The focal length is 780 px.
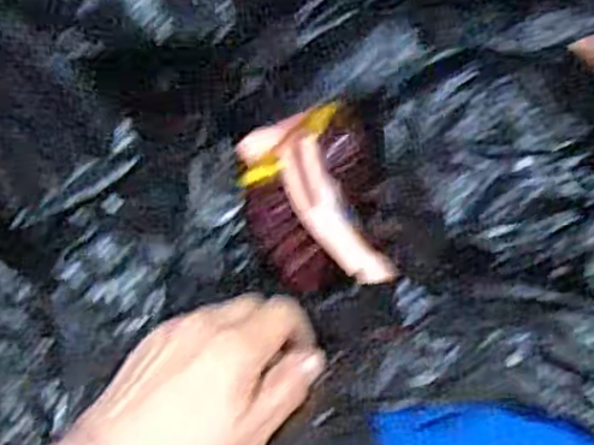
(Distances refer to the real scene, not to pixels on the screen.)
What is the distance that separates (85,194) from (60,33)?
3.32 inches

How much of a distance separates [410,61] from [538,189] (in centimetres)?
9.8

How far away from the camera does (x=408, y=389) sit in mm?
336

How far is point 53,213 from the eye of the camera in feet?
1.32

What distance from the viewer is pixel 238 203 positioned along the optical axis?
48.9cm

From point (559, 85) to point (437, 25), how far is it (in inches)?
2.88

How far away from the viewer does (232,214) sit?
487 millimetres

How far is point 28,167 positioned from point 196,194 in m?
0.12

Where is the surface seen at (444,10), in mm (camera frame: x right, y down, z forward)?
(77, -111, 402)

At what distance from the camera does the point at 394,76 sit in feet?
1.40

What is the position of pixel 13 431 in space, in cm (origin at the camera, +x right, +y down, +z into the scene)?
(-12.5, 9.2, 35.3)

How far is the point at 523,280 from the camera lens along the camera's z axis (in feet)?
1.24

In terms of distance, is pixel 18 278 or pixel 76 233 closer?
pixel 18 278

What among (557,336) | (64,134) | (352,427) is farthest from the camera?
(64,134)

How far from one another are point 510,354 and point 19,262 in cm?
23.7

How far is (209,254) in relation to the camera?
475 millimetres

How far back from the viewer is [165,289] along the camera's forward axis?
426mm

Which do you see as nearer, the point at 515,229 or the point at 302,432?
the point at 302,432

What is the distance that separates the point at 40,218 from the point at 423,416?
0.21 meters

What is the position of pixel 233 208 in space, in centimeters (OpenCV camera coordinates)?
(-3.9, -0.9, 48.7)

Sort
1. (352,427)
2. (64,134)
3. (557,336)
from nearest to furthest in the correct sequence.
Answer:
1. (352,427)
2. (557,336)
3. (64,134)

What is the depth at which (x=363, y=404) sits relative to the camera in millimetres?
335

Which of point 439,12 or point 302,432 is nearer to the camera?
point 302,432
